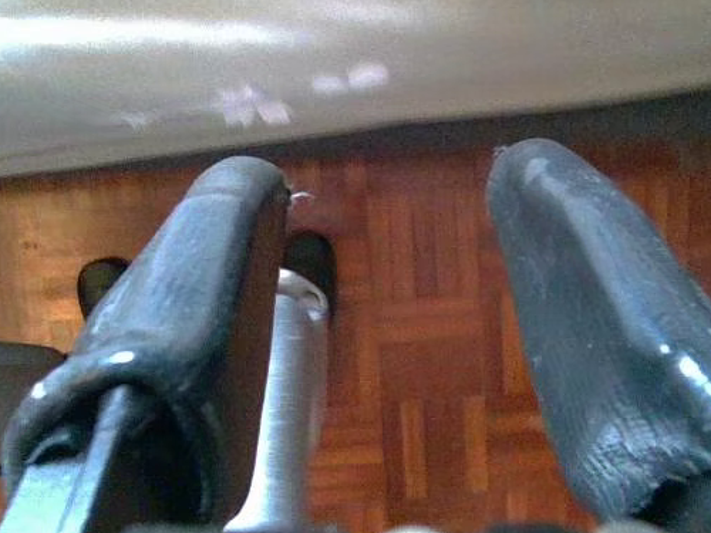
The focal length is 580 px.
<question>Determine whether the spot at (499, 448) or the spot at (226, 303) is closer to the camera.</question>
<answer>The spot at (226, 303)</answer>
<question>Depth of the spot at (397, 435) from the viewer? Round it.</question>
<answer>72cm</answer>
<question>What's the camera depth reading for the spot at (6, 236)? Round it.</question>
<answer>67cm</answer>
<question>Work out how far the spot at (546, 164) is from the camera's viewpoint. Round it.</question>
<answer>8cm</answer>
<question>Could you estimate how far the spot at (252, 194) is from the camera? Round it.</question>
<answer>8cm</answer>
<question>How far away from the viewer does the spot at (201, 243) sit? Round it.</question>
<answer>7cm</answer>
